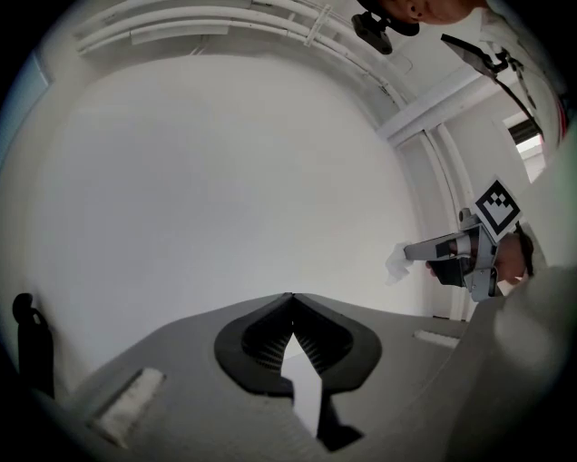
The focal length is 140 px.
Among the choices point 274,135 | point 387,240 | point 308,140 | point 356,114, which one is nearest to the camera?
point 274,135

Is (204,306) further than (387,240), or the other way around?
(387,240)

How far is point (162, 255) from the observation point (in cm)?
31.6

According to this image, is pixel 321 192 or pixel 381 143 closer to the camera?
pixel 321 192

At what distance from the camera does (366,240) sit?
0.615m

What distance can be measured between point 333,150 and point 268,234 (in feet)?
1.853

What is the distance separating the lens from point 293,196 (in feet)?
1.647

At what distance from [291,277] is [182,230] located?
1.238 ft

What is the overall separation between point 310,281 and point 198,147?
25.14 inches

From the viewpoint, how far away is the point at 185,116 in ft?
1.245

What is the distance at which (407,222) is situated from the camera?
839mm

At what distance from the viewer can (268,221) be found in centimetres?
45.3

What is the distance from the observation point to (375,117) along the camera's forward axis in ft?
3.328

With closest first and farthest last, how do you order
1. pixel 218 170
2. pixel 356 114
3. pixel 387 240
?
pixel 218 170 → pixel 387 240 → pixel 356 114

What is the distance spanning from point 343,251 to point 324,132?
2.110ft

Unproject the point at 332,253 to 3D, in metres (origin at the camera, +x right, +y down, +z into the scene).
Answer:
(0.176, 0.091, 0.529)

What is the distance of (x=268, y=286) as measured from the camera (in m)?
0.422

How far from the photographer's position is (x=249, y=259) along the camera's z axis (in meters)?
0.412

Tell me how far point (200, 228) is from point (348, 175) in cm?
69.8

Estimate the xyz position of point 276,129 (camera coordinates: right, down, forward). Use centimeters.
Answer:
(-5.6, -45.6, 52.5)

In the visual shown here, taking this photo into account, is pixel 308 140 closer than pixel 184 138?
No

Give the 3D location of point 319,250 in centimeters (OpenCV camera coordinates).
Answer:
(11.9, 7.3, 51.0)

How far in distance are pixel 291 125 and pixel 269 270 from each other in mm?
657
